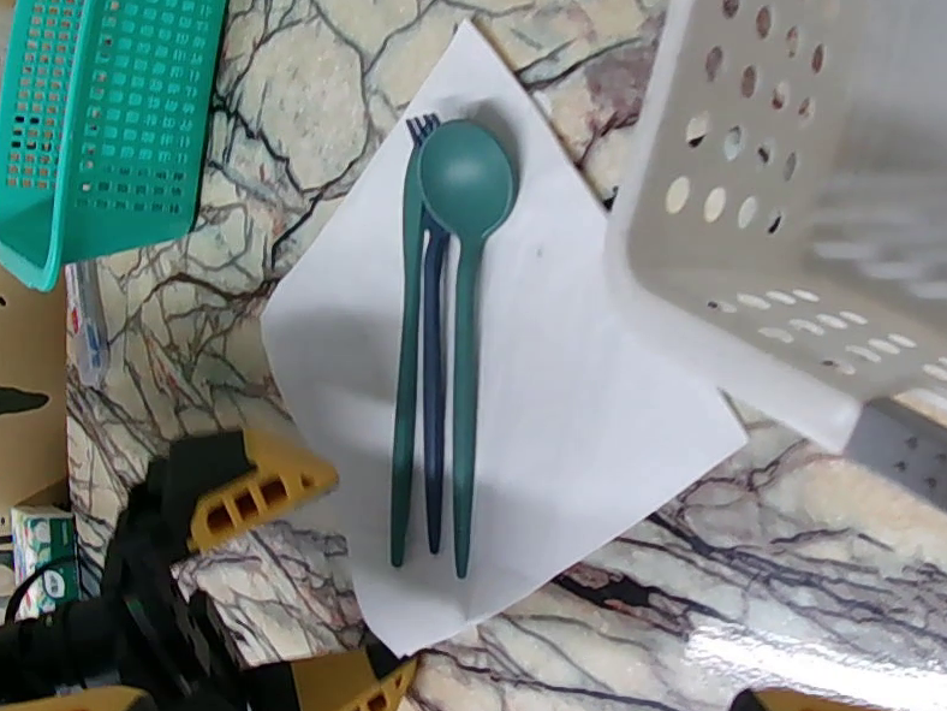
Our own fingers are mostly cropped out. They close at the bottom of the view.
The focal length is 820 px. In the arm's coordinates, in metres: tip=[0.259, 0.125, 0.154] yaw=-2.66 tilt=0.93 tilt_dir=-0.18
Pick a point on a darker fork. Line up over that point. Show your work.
Darker fork: pixel (435, 380)
Where the gripper would land: (868, 471)
Gap right in the picture ≈ -0.173 m
Gap up in the picture ≈ 0.019 m
Picture right, in the arm's axes = (cos(yaw), sin(yaw)) = (cos(-2.66), sin(-2.66)) = (-0.886, -0.463)
Picture up, in the arm's axes = (-sin(yaw), cos(yaw)) = (0.463, -0.886)
Move = gap right × picture right + gap up × picture up = -0.173 × (-0.886, -0.463) + 0.019 × (0.463, -0.886) = (0.162, 0.063) m
New position = tip + move = (0.259, 0.125) + (0.162, 0.063) = (0.421, 0.188) m
Distance to move = √(0.162² + 0.063²) = 0.174 m
Lined up before the move (within 0.02 m)? 0.174 ≥ 0.02, so no
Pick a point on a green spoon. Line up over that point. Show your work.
Green spoon: pixel (464, 179)
Where the gripper would land: (868, 471)
Gap right in the picture ≈ -0.145 m
Gap up in the picture ≈ 0.094 m
Picture right, in the arm's axes = (cos(yaw), sin(yaw)) = (cos(-2.66), sin(-2.66)) = (-0.886, -0.463)
Picture up, in the arm's axes = (-sin(yaw), cos(yaw)) = (0.463, -0.886)
Move = gap right × picture right + gap up × picture up = -0.145 × (-0.886, -0.463) + 0.094 × (0.463, -0.886) = (0.172, -0.016) m
New position = tip + move = (0.259, 0.125) + (0.172, -0.016) = (0.431, 0.109) m
Distance to move = √(0.172² + (-0.016)²) = 0.173 m
Lined up before the move (within 0.02 m)? 0.173 ≥ 0.02, so no
